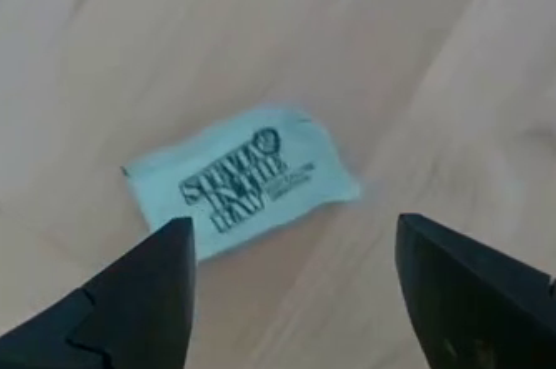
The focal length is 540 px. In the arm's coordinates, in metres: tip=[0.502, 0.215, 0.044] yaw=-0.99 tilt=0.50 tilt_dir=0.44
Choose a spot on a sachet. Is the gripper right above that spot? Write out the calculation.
Sachet: at (238, 182)
Going straight down, the gripper lands at: (270, 228)
Gap right in the image ≈ -0.008 m
Gap up in the image ≈ 0.013 m
Image right, in the arm's axes = (cos(yaw), sin(yaw)) = (cos(-0.99), sin(-0.99)) = (0.549, -0.836)
Image up, in the arm's axes = (-sin(yaw), cos(yaw)) = (0.836, 0.549)
Move = gap right × image right + gap up × image up = -0.008 × (0.549, -0.836) + 0.013 × (0.836, 0.549) = (0.006, 0.014) m
New position = tip + move = (0.502, 0.215) + (0.006, 0.014) = (0.508, 0.229) m
Distance to move = √(0.006² + 0.014²) = 0.015 m
Lined up (within 0.02 m)? 0.015 < 0.02, so yes
